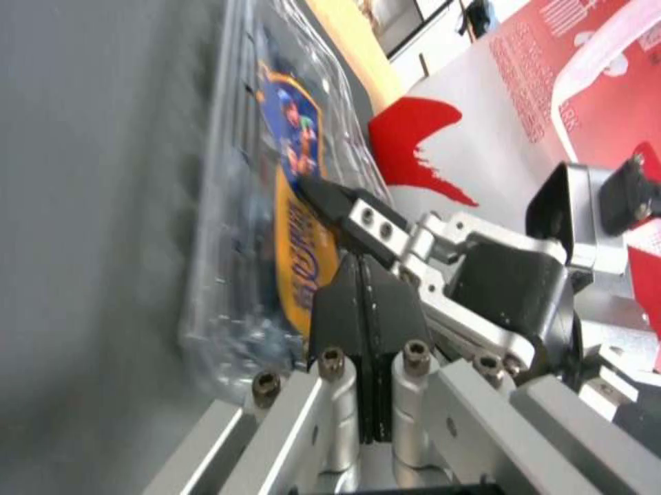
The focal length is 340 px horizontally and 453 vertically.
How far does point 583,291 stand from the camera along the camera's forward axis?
14.1 cm

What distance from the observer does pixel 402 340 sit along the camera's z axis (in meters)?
0.094

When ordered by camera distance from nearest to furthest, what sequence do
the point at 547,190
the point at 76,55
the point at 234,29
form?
1. the point at 76,55
2. the point at 547,190
3. the point at 234,29

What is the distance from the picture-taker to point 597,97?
251 mm

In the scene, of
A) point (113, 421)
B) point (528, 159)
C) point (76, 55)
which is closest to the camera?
point (113, 421)

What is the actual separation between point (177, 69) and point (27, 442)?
0.429ft

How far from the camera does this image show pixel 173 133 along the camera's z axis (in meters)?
0.148

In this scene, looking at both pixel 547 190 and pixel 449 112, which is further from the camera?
pixel 449 112

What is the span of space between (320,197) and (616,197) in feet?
0.416

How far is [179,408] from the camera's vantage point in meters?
0.111

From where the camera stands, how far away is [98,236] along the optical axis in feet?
0.352

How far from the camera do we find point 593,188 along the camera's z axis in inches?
5.87

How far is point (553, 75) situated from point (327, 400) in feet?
0.994

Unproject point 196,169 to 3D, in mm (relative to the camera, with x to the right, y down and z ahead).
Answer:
(-61, -28, 152)

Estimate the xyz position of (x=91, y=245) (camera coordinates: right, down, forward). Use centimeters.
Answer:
(-7.5, -0.1, 10.5)

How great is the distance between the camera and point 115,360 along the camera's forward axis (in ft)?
0.328

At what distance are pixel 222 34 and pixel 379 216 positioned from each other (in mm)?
136

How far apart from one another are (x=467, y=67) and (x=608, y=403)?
282mm

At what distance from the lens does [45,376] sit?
0.281 feet

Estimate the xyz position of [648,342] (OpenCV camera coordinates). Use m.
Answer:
(0.117, 0.025, 0.121)

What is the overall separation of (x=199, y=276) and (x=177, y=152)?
1.74 inches

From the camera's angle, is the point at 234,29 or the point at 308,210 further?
the point at 234,29
